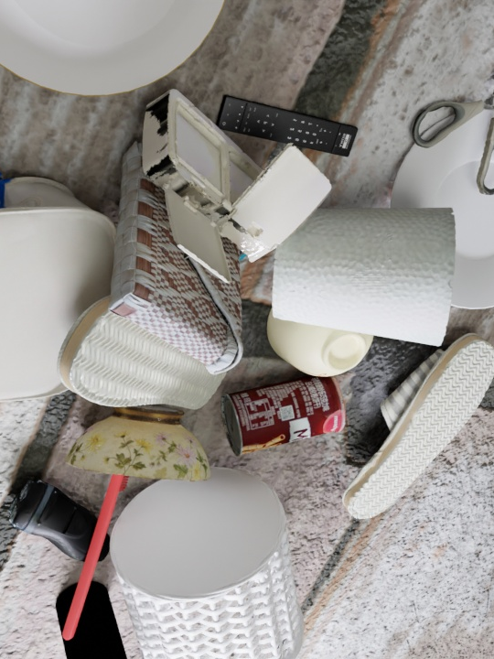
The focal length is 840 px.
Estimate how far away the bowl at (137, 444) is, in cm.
83.5
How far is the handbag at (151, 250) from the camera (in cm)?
70.8
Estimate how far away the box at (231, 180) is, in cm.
68.6
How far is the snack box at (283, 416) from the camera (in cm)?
91.9
